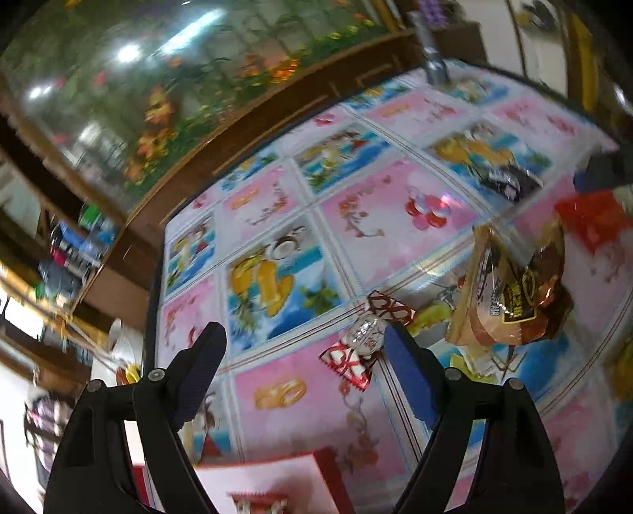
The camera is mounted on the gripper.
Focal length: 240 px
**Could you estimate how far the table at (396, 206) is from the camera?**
About 0.228 metres from the camera.

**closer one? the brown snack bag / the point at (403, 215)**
The closer one is the brown snack bag.

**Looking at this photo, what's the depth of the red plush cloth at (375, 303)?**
There isn't a red plush cloth in this view.

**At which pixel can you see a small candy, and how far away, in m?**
(362, 340), 0.154 metres

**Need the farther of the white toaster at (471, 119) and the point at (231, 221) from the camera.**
I don't see any white toaster in this image.

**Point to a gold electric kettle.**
This image doesn't seem to have a gold electric kettle in it.

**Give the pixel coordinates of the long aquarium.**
(158, 79)

